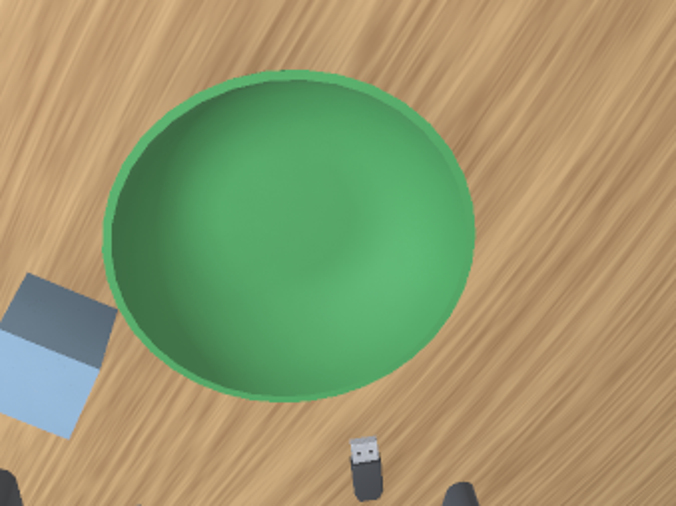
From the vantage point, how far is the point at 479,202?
0.832 feet

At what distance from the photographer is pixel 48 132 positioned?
0.220 m

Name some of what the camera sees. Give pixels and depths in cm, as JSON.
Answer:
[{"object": "cube", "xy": [46, 355], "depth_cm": 21.8}, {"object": "bowl", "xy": [288, 236], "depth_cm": 24.6}, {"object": "plug", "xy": [365, 469], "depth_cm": 30.3}]

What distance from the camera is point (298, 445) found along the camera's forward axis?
302 mm

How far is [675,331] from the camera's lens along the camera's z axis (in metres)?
0.298

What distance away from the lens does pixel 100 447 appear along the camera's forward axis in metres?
0.292

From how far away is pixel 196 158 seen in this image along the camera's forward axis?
224mm

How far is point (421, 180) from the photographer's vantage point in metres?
0.228

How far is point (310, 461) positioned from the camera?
0.308 metres
